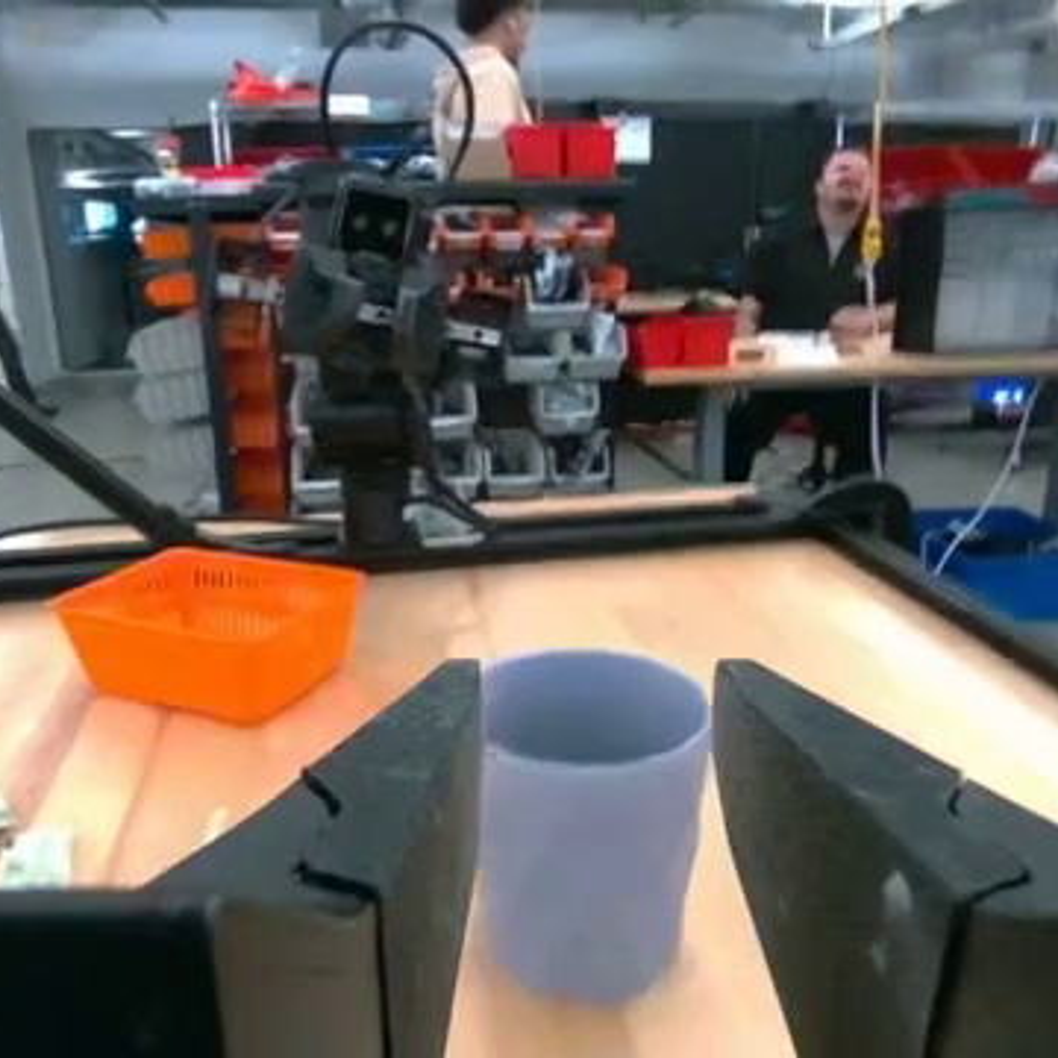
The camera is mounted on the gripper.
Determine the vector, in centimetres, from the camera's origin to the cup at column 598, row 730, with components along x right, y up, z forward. (3.6, -7.3, 36.1)
